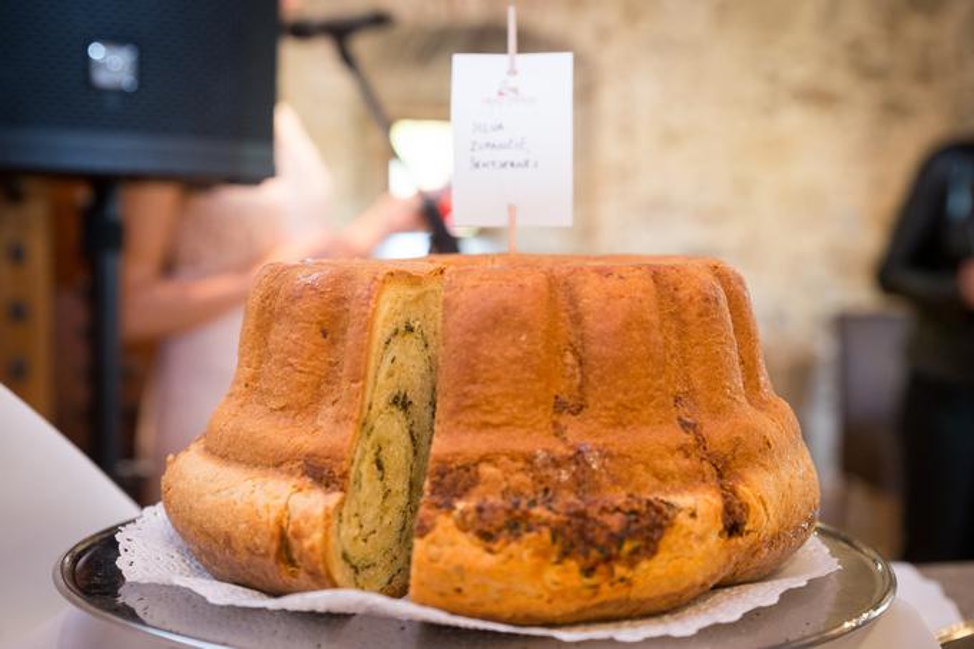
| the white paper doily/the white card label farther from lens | the white card label |
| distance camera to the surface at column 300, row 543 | 24.5 inches |
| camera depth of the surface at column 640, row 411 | 25.0 inches |
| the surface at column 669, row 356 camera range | 25.6 inches |
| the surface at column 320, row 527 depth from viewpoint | 24.4 inches |
